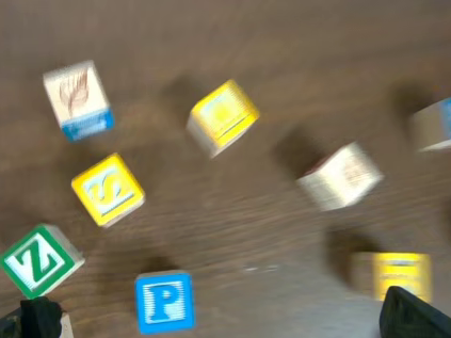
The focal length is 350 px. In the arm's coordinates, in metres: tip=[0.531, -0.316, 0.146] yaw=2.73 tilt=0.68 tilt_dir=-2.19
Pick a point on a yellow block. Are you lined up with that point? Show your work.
Yellow block: at (106, 187)
Where the gripper would land if lowered straight down: (174, 286)
Gap right in the picture: about -0.044 m
Gap up in the picture: about 0.058 m
Picture right, in the arm's axes = (cos(yaw), sin(yaw)) = (cos(2.73), sin(2.73)) = (-0.916, 0.400)
Picture up, in the arm's axes = (-sin(yaw), cos(yaw)) = (-0.400, -0.916)
Move = gap right * picture right + gap up * picture up = -0.044 * (-0.916, 0.400) + 0.058 * (-0.400, -0.916) = (0.017, -0.071) m
Goal = tip + move = (0.531, -0.316) + (0.017, -0.071) = (0.548, -0.387) m
Distance to move = sqrt(0.017^2 + (-0.071)^2) = 0.073 m
Lined up (within 0.02 m)? 0.073 >= 0.02, so no
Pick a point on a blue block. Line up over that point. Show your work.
Blue block: at (164, 302)
Where the gripper would land if lowered straight down: (174, 286)
Gap right in the picture: about -0.006 m
Gap up in the picture: about -0.009 m
Picture right, in the arm's axes = (cos(yaw), sin(yaw)) = (cos(2.73), sin(2.73)) = (-0.916, 0.400)
Picture up, in the arm's axes = (-sin(yaw), cos(yaw)) = (-0.400, -0.916)
Move = gap right * picture right + gap up * picture up = -0.006 * (-0.916, 0.400) + (-0.009) * (-0.400, -0.916) = (0.009, 0.006) m
Goal = tip + move = (0.531, -0.316) + (0.009, 0.006) = (0.540, -0.310) m
Distance to move = sqrt(0.009^2 + 0.006^2) = 0.011 m
Already lined up (within 0.02 m)? 0.011 < 0.02, so yes
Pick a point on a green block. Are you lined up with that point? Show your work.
Green block: at (42, 260)
Where the gripper would land if lowered straight down: (174, 286)
Gap right in the picture: about -0.076 m
Gap up in the picture: about 0.014 m
Picture right, in the arm's axes = (cos(yaw), sin(yaw)) = (cos(2.73), sin(2.73)) = (-0.916, 0.400)
Picture up, in the arm's axes = (-sin(yaw), cos(yaw)) = (-0.400, -0.916)
Move = gap right * picture right + gap up * picture up = -0.076 * (-0.916, 0.400) + 0.014 * (-0.400, -0.916) = (0.064, -0.043) m
Goal = tip + move = (0.531, -0.316) + (0.064, -0.043) = (0.595, -0.359) m
Distance to move = sqrt(0.064^2 + (-0.043)^2) = 0.077 m
Lined up (within 0.02 m)? 0.077 >= 0.02, so no
